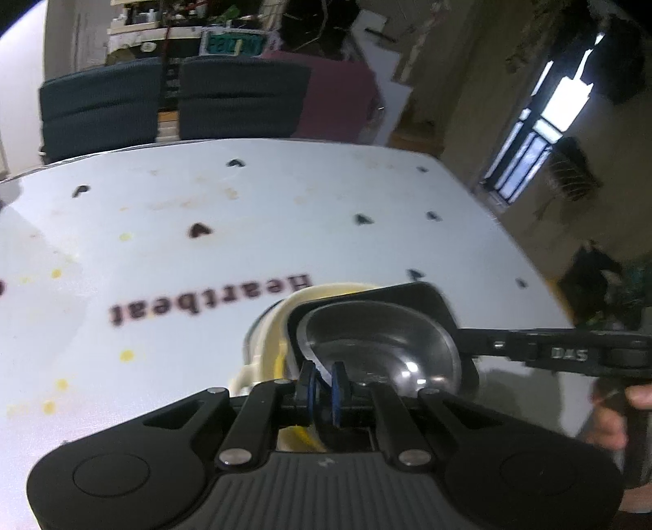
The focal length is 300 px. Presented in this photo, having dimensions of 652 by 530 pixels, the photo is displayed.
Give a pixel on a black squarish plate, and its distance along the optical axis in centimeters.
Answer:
[424,298], 21.6 centimeters

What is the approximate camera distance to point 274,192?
413mm

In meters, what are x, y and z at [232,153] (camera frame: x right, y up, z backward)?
(-0.156, 0.244, -0.454)

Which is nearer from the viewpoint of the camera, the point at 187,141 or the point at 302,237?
the point at 302,237

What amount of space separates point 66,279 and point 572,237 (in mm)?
2516

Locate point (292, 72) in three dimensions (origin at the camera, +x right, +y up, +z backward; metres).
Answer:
(-0.092, 0.637, -0.681)

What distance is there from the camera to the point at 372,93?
5.506 ft

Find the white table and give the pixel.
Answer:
[285, 212]

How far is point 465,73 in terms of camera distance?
6.402 ft

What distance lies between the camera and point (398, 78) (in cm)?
176.4

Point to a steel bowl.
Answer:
(379, 347)

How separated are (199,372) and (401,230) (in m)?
0.35

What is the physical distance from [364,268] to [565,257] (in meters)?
2.19

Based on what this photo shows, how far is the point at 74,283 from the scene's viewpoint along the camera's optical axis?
0.24 m

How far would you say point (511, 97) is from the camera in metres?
1.68

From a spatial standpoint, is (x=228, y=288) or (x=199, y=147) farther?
(x=199, y=147)

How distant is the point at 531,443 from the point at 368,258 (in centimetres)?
33.8

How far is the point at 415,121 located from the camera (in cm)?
242.2

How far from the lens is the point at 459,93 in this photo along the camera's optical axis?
2.11m

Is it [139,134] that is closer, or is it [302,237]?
[302,237]
